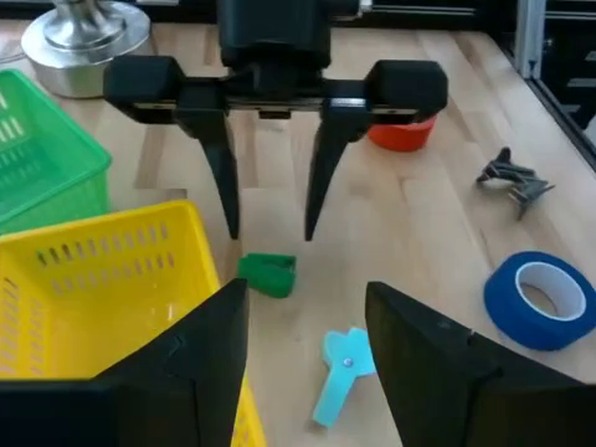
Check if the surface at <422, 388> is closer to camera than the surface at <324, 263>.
Yes
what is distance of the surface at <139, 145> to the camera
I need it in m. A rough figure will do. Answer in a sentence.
It's 0.34 meters away.
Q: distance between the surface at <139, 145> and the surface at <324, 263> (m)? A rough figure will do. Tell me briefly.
Somewhere around 0.19 meters.
